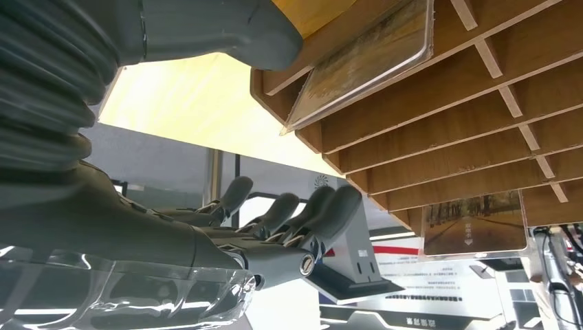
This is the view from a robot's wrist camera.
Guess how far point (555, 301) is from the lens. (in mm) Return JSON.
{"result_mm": 1447}
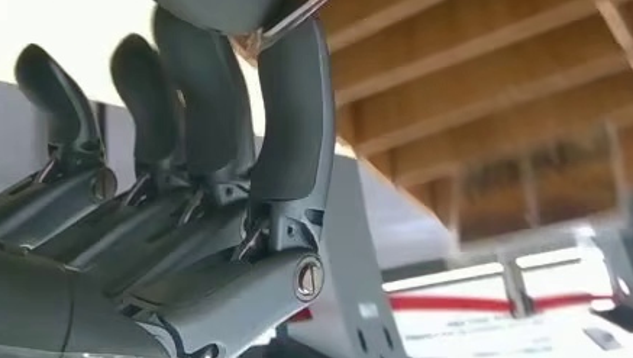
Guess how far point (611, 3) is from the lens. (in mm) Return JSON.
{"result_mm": 177}
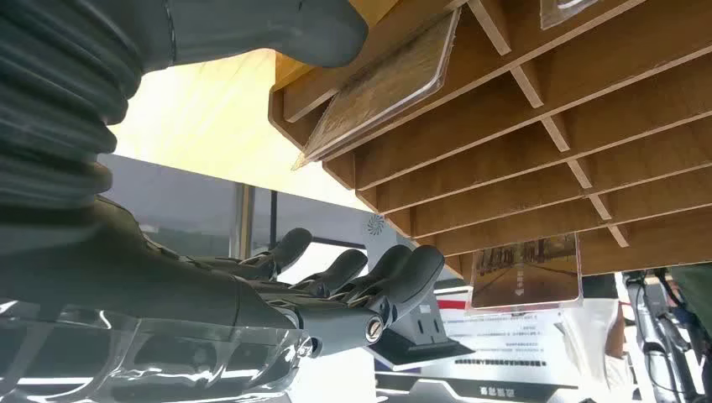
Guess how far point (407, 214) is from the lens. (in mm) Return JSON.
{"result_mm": 232}
